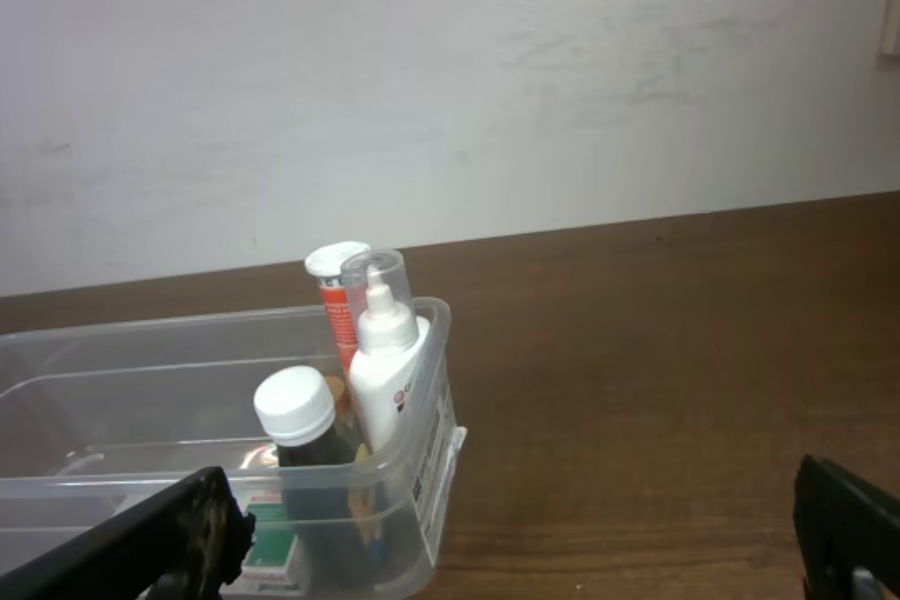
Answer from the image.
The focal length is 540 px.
[request] How far do I shift left or right to line up with the white cap @ x=290, y=400?
[reply] 8.2 centimetres left
[request] sideways offset the container @ x=109, y=405 vs gripper
[reply] 26.5 centimetres left
[request] would 30 centimetres of forward travel leave the gripper short of the white bottle @ x=390, y=330
(yes/no)
[reply] no
[request] How far in the gripper's pointing direction does the container @ x=109, y=405 lie beyond the fingertips?
[reply] 23.1 centimetres
[request] Left or right of the gripper: the white bottle @ x=390, y=330?
[reply] left
